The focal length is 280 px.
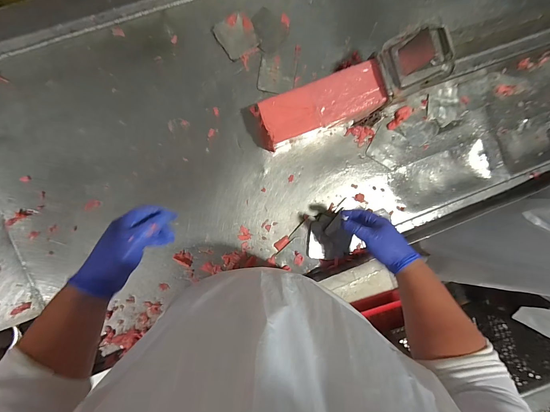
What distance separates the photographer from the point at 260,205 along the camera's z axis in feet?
2.19

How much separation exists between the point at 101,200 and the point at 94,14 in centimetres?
39.4

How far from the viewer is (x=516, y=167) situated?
0.68m

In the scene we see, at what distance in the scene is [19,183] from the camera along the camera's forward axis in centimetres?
64.2

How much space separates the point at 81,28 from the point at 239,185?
0.47 meters

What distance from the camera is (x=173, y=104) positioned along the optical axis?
664 mm

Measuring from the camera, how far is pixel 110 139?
0.66 meters

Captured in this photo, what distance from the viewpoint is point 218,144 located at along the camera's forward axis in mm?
667

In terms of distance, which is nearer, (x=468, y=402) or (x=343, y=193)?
(x=468, y=402)

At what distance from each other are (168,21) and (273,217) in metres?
0.49

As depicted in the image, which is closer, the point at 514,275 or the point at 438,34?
the point at 438,34

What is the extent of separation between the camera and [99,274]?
392mm

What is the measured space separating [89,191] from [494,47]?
91.8cm

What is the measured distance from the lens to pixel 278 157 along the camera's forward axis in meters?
0.67

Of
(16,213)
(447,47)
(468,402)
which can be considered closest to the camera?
(468,402)

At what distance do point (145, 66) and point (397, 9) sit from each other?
1.972 ft

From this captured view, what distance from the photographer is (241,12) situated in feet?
2.16

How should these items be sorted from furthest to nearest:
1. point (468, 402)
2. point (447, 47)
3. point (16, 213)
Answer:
point (16, 213), point (447, 47), point (468, 402)

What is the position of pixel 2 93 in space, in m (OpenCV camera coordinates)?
(-0.563, -0.231, 0.642)

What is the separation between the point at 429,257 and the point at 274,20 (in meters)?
0.82

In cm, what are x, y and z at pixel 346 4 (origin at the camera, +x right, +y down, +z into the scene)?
(17.1, -47.2, 67.3)

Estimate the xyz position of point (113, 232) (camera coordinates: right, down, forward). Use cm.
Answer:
(-22.7, 3.8, 41.7)

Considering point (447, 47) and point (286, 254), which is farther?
point (286, 254)
